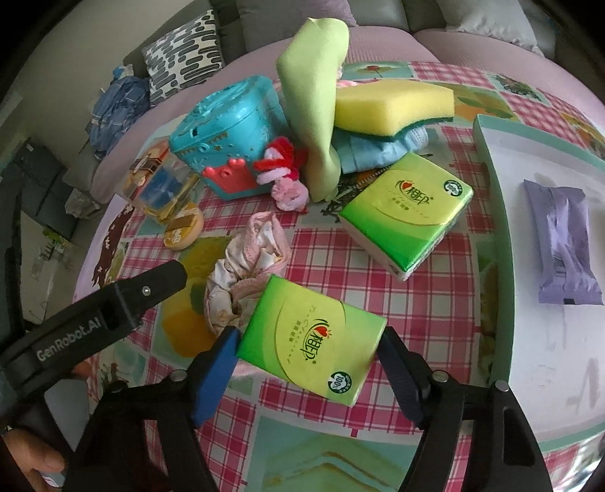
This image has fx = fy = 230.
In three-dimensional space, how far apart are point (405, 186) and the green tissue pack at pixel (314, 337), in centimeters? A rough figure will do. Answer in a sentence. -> As the crow flies, point (405, 186) to the green tissue pack at pixel (314, 337) is 9 centimeters.
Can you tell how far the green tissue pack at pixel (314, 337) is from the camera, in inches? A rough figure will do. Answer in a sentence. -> From the lens, the green tissue pack at pixel (314, 337) is about 4 inches away.
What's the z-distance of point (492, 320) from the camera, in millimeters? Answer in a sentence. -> The distance from the camera to point (492, 320) is 102 millimeters.
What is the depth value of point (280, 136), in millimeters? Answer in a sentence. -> The depth of point (280, 136) is 143 millimeters.
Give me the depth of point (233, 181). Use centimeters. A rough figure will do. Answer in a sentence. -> The range from the camera to point (233, 181) is 18 centimeters.
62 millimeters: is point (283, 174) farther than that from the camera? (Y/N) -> Y
